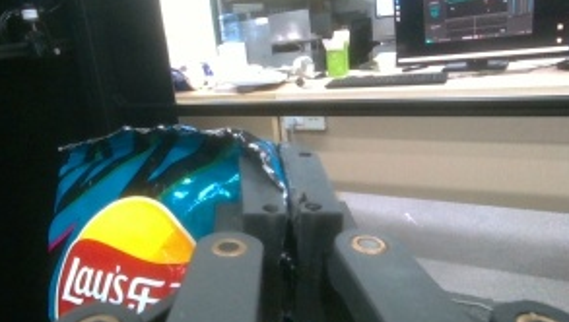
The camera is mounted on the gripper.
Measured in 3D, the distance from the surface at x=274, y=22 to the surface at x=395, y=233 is 2.801 metres.
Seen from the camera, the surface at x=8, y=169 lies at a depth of 1.199 metres.
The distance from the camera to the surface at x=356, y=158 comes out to 1.670 metres.
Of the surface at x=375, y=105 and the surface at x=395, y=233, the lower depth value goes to the surface at x=375, y=105.
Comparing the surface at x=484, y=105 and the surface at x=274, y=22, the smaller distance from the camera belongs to the surface at x=484, y=105.
